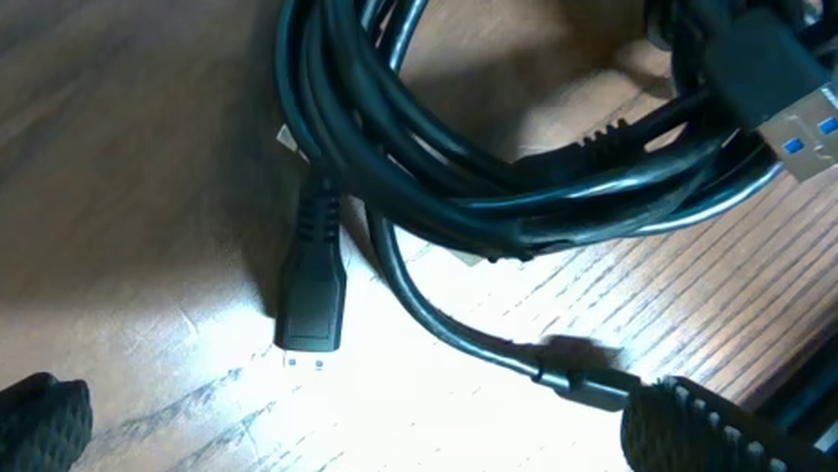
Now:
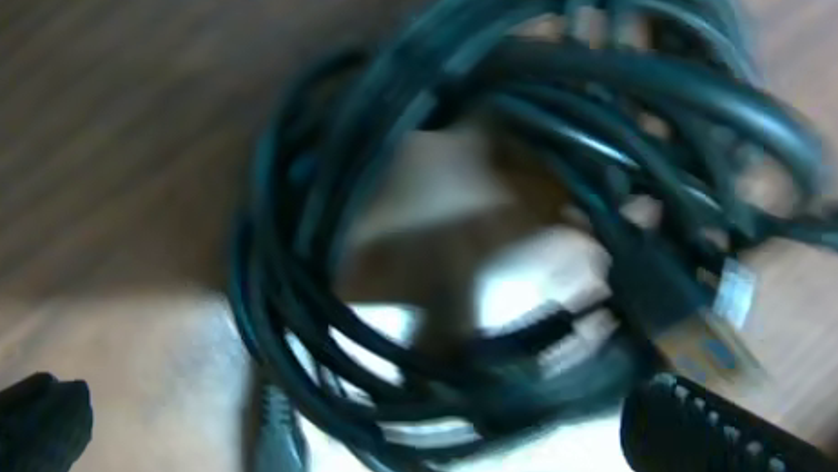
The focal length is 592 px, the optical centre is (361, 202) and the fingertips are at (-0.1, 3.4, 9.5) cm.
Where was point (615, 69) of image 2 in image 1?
out of view
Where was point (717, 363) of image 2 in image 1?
[827, 144]
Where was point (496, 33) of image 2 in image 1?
out of view
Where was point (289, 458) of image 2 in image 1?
[325, 282]
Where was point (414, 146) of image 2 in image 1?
out of view
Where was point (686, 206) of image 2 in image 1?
out of view
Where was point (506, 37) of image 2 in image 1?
out of view
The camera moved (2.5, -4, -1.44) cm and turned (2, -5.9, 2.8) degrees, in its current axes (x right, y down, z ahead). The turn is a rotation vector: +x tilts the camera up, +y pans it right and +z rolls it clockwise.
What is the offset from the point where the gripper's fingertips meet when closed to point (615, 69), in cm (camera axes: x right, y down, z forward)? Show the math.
Match in image 1: out of view, so can't triangulate
Estimated depth ≈ 11.0 cm
Right of the camera = (x - centre x) × depth / focal length = (615 - 361) × 11.0 / 592 = 4.7 cm
Down from the camera = (y - centre y) × depth / focal length = (69 - 202) × 11.0 / 592 = -2.5 cm
Offset = (right, down, depth) - fingertips = (4.7, -2.5, 11.0) - (-0.1, 3.4, 9.5) = (4.8, -5.9, 1.5) cm
Would closing now pinch that exact spot? no
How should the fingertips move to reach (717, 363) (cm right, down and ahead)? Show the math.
Match in image 1: (827, 144)
Lens distortion: small
Without the rotation = (827, 144) rotated by (-2, 5.9, -2.8) degrees = (929, 134)
Shift in y = 134 - 363 = -229 px
Pixels from centre = 134 - 202 = -68 px
Depth = (focal length × move down - pixels from centre × move ahead) / shift = (592 × (-4) - (-68) × (-1.44)) / (-229) = (-2368 - 97.92) / (-229) = -2465.92 / (-229) = 10.8 cm
Right of the camera = (x - centre x) × depth / focal length = (717 - 361) × 10.8 / 592 = 6.5 cm
Down from the camera = (y - centre y) × depth / focal length = (363 - 202) × 10.8 / 592 = 2.9 cm
Offset = (right, down, depth) - fingertips = (6.5, 2.9, 10.8) - (-0.1, 3.4, 9.5) = (6.6, -0.5, 1.3) cm
Would closing now pinch that exact spot? no
